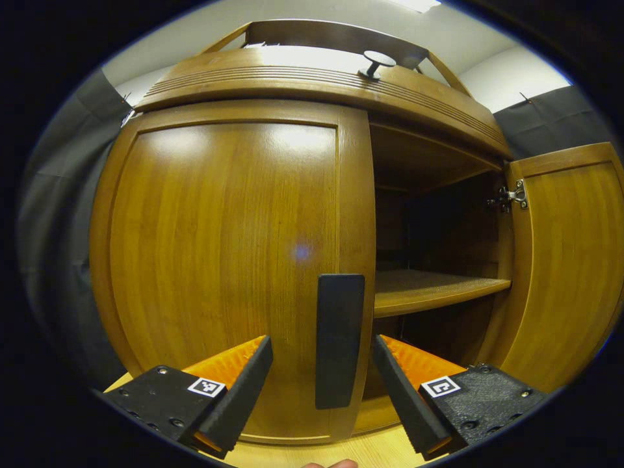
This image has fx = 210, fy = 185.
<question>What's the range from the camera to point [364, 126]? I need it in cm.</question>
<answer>17.3</answer>
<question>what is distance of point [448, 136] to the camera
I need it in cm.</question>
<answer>19.6</answer>
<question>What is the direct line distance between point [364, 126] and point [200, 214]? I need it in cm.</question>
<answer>17.3</answer>
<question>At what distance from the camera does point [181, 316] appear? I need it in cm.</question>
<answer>13.5</answer>
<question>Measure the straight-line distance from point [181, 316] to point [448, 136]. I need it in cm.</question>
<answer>36.1</answer>
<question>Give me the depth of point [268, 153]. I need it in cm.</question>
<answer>15.9</answer>
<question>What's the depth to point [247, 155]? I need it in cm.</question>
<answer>15.6</answer>
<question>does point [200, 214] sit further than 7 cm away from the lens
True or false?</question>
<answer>True.</answer>
